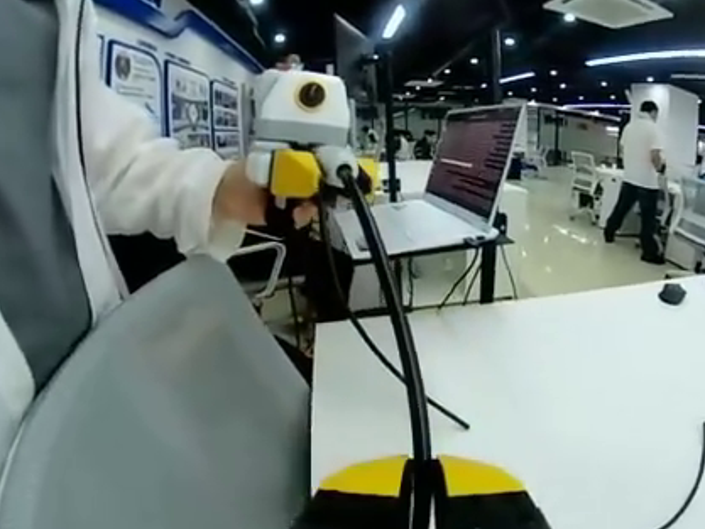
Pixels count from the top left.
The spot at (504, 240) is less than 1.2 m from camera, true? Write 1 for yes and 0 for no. 1
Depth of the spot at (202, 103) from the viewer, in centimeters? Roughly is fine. roughly 269 cm
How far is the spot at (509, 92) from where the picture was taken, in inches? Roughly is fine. roughly 199 in
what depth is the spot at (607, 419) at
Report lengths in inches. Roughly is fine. roughly 13 in
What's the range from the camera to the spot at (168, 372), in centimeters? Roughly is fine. roughly 29 cm
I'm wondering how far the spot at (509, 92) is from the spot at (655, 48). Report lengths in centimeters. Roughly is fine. roughly 267 cm
